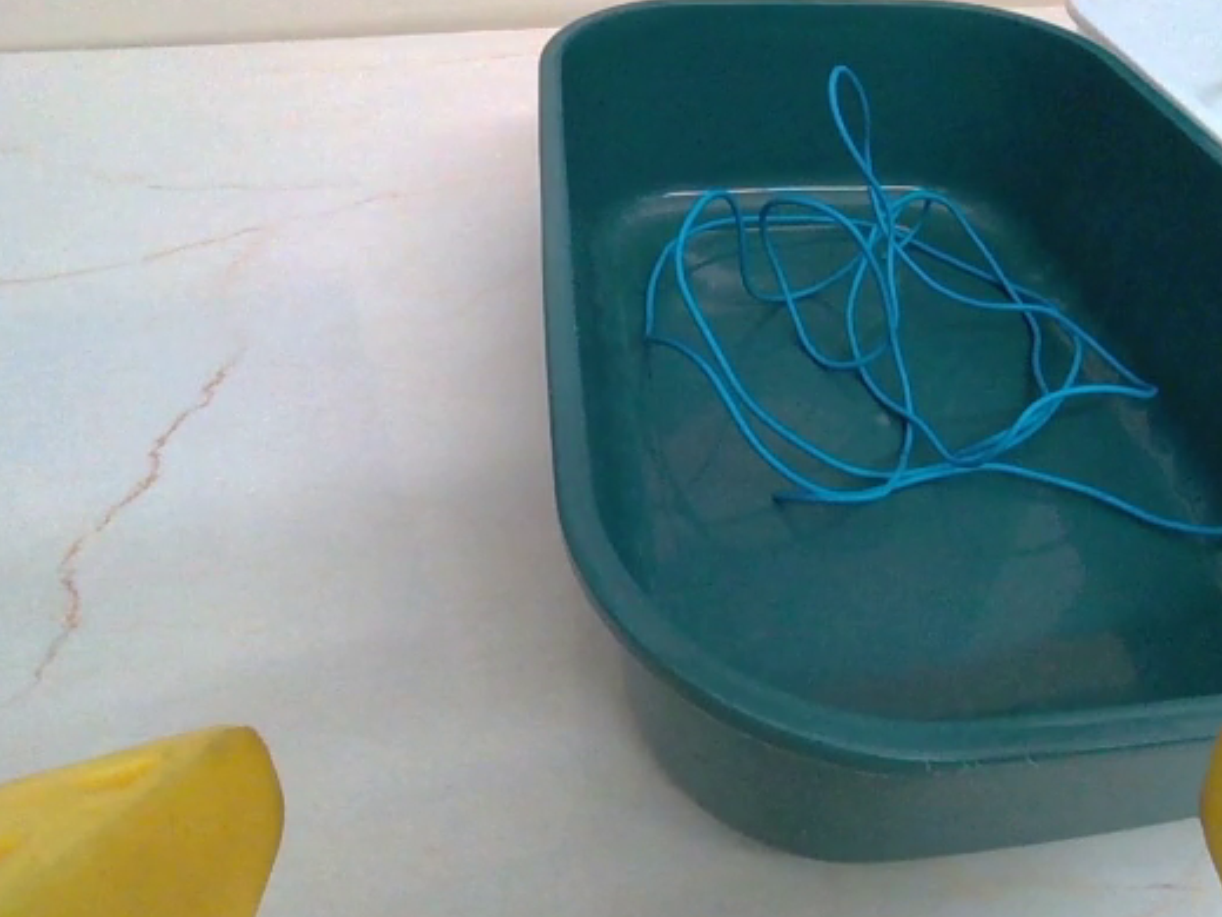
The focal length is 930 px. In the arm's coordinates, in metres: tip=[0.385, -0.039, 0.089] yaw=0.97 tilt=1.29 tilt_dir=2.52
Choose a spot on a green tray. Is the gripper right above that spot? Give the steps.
Green tray: at (586, 549)
Where the gripper would land: below the picture
Gap right in the picture ≈ -0.019 m
Gap up in the picture ≈ 0.035 m
Picture right, in the arm's axes = (cos(yaw), sin(yaw)) = (cos(0.97), sin(0.97)) = (0.565, 0.825)
Picture up, in the arm's axes = (-sin(yaw), cos(yaw)) = (-0.825, 0.565)
Move = gap right × picture right + gap up × picture up = -0.019 × (0.565, 0.825) + 0.035 × (-0.825, 0.565) = (-0.040, 0.004) m
Goal = tip + move = (0.385, -0.039) + (-0.040, 0.004) = (0.345, -0.035) m
Distance to move = √((-0.040)² + 0.004²) = 0.040 m
Lined up (within 0.02 m)? 0.040 ≥ 0.02, so no
